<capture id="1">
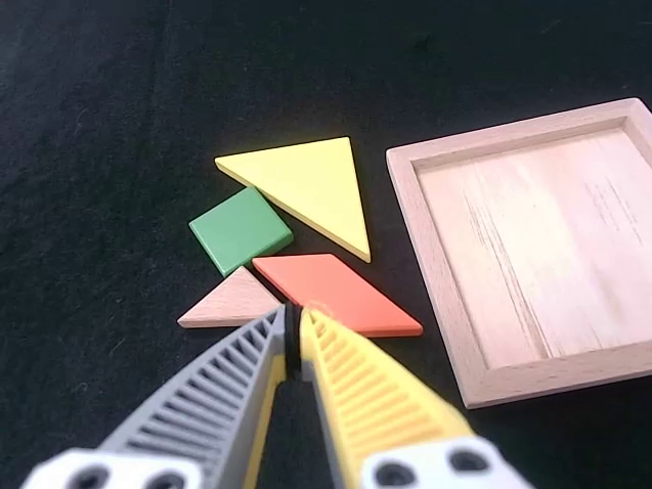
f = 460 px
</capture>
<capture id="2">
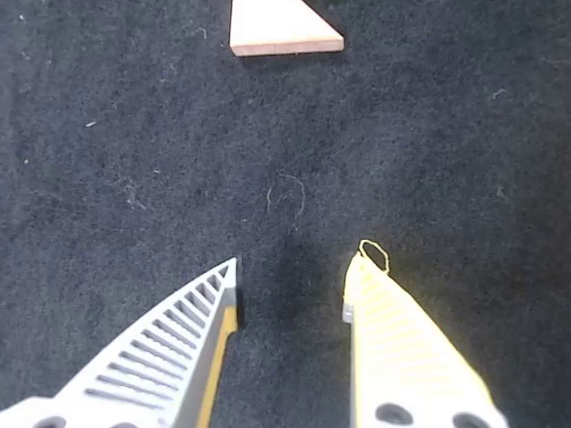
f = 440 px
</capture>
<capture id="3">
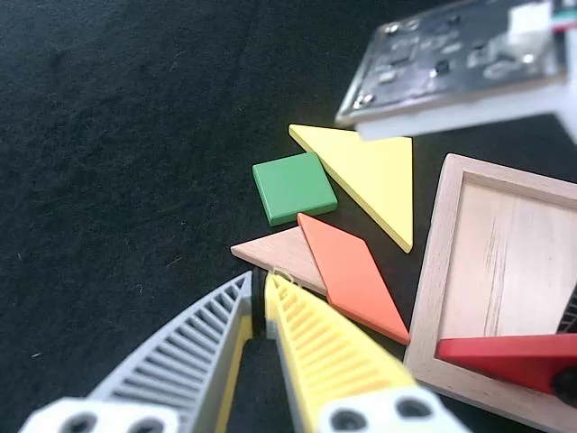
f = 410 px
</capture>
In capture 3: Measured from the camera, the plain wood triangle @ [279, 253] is 18.5 centimeters away.
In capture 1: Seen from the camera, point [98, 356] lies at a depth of 18.5 centimeters.
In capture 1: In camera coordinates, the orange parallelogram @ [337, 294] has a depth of 18.2 centimeters.
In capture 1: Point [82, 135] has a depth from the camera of 25.7 centimeters.
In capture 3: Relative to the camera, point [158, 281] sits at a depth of 18.2 centimeters.
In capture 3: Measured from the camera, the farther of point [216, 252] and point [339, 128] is point [339, 128].
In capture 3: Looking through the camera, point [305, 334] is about 10.3 centimeters away.
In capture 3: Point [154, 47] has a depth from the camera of 27.3 centimeters.
